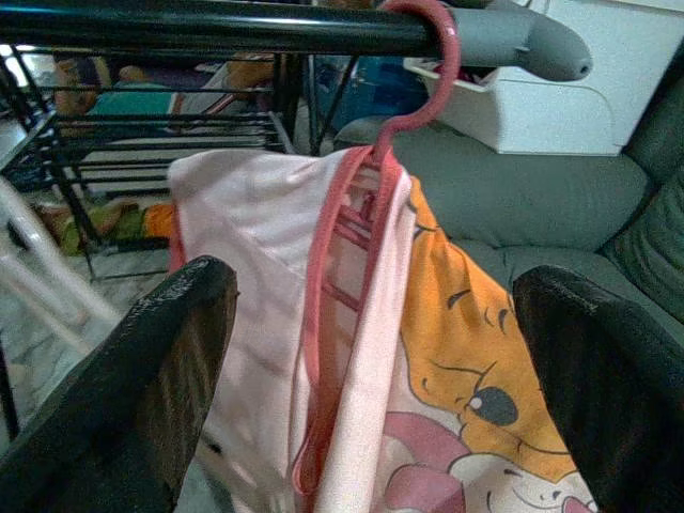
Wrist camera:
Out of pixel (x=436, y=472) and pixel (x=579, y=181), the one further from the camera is pixel (x=579, y=181).
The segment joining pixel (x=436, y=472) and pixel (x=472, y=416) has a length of 5.1 cm.
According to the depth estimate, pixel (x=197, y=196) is 33.0 cm from the camera.
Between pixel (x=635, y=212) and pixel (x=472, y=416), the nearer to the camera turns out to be pixel (x=472, y=416).
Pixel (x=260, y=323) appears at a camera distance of 31.3 cm.
